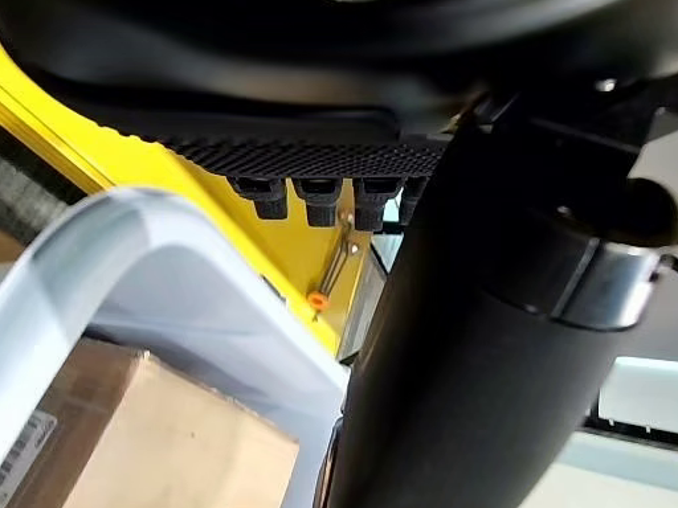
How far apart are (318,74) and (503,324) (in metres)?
0.042

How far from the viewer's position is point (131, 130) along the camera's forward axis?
0.217 feet

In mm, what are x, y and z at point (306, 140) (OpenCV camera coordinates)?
(-5, -19, 66)

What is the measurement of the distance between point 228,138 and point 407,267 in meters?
0.036

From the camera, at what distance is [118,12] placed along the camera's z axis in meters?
0.047

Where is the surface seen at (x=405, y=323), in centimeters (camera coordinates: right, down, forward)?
(1.1, 1.1, 6.4)

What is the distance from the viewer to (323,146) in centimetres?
7.2

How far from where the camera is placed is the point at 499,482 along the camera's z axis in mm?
67

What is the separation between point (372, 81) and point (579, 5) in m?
0.024

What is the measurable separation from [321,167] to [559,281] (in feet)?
0.181

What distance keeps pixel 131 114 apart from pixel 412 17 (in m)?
0.043

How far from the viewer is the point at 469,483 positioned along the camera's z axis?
0.223 feet

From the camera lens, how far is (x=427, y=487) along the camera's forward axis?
0.232ft

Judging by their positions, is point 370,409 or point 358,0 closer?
point 358,0

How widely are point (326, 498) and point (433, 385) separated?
46mm

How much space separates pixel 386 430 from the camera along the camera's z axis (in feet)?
0.230

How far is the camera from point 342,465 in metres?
0.081

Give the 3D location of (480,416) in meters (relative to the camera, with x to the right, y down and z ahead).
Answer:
(0.022, 0.025, 0.062)

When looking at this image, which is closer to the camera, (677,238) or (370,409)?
(677,238)

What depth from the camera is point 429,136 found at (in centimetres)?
6.6
